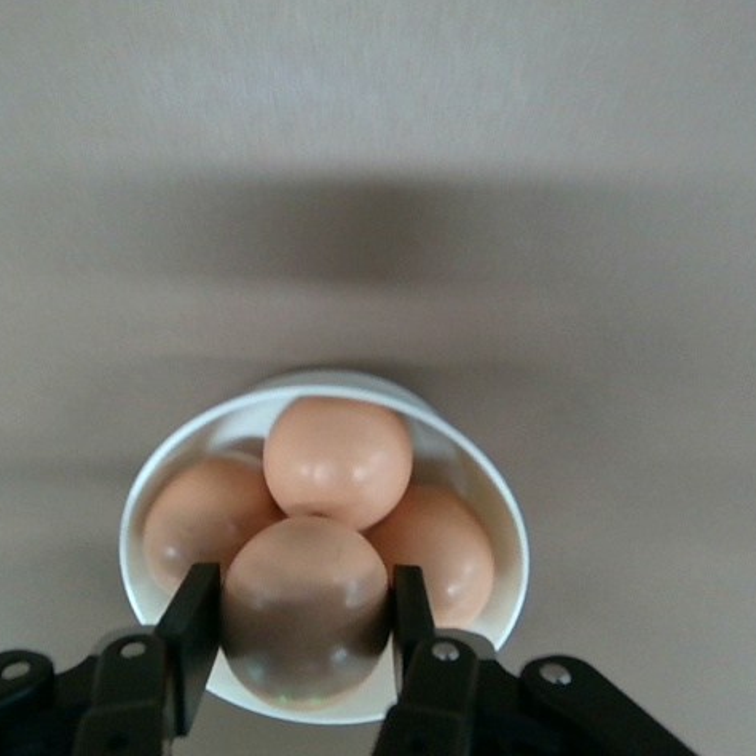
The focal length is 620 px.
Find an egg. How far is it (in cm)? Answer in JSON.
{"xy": [308, 606], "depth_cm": 13.4}
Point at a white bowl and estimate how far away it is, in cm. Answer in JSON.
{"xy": [506, 517], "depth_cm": 18.0}
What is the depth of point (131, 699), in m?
0.10
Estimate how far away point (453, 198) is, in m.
0.19
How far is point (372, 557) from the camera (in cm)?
14.9
